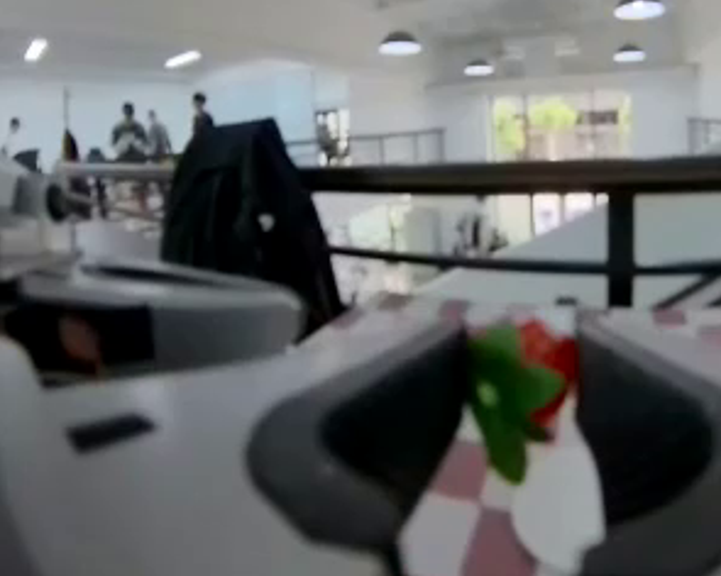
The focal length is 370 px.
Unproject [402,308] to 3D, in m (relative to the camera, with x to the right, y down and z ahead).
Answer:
(0.083, 0.044, 0.799)

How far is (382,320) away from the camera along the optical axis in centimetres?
76.7

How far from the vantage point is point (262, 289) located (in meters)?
0.161

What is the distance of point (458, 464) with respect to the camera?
0.424 meters

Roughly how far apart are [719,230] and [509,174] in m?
1.739

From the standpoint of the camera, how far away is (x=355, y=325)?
2.514 feet

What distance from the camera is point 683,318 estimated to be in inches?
19.33

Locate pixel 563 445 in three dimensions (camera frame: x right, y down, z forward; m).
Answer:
(0.211, 0.197, 0.396)

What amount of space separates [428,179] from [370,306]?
29.9 centimetres

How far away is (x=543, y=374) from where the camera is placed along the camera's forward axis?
4.11 inches

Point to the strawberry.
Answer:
(529,381)

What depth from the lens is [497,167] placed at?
67.2 cm

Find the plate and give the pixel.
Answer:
[560,504]

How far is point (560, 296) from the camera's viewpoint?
2.170m
